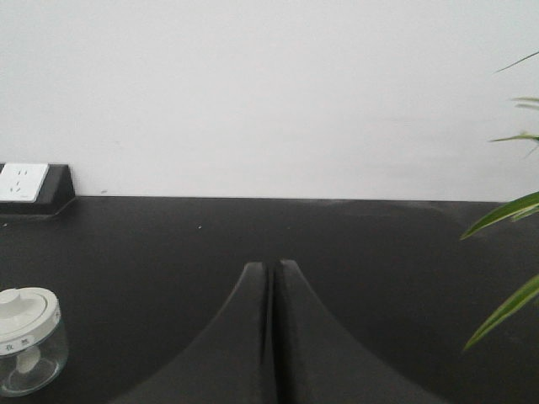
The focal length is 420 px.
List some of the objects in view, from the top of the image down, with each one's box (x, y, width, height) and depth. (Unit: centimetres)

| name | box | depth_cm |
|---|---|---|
| green plant | [461, 51, 78, 300] | 47.2 |
| clear glass jar | [0, 321, 68, 76] | 40.4 |

